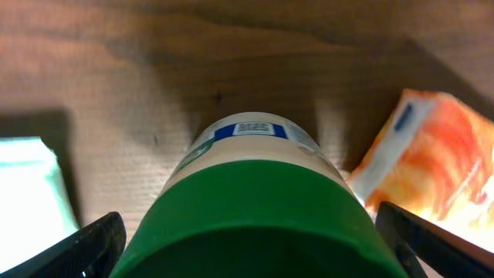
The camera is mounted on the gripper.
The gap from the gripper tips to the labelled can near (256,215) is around 0.048 meters.
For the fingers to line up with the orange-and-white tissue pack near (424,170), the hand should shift 0.067 meters right.
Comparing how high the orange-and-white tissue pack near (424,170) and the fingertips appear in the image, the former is higher.
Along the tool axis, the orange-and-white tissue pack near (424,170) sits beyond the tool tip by 0.007 meters.
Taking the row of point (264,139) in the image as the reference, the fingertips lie below it.
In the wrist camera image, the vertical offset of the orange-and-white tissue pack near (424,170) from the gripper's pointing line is 0.022 meters up.
